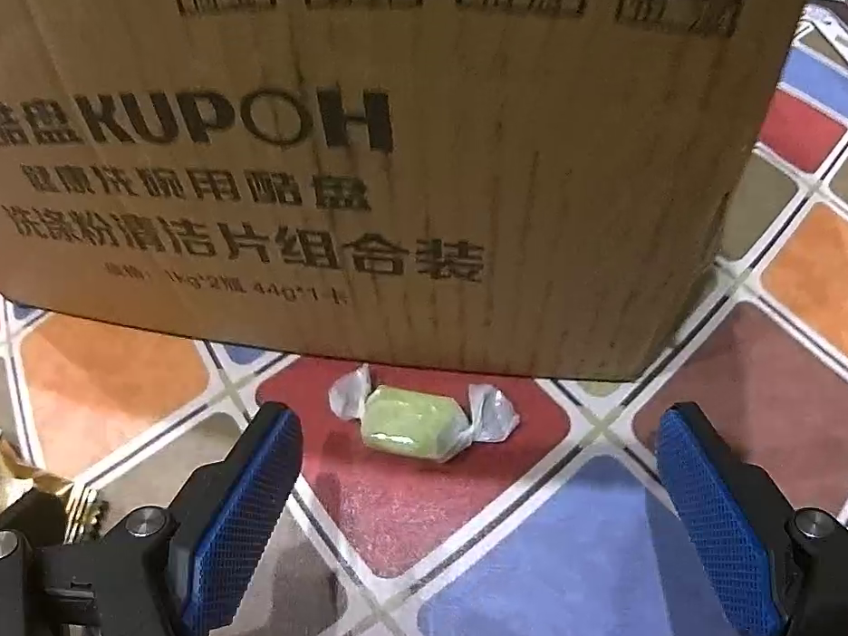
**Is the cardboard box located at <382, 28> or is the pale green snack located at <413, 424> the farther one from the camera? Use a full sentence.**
Given the cardboard box located at <382, 28> and the pale green snack located at <413, 424>, the farther one from the lens is the pale green snack.

